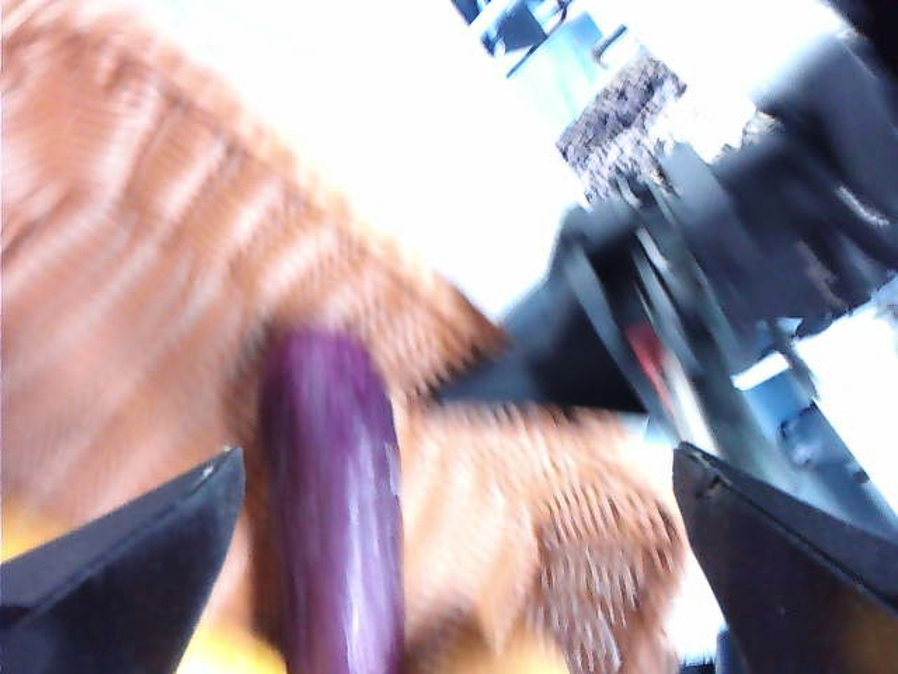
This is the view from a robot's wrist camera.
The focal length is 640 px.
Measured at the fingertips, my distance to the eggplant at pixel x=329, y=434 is 8.6 centimeters.
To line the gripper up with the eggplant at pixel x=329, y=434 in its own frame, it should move 4.2 centimeters left and 3.1 centimeters down.
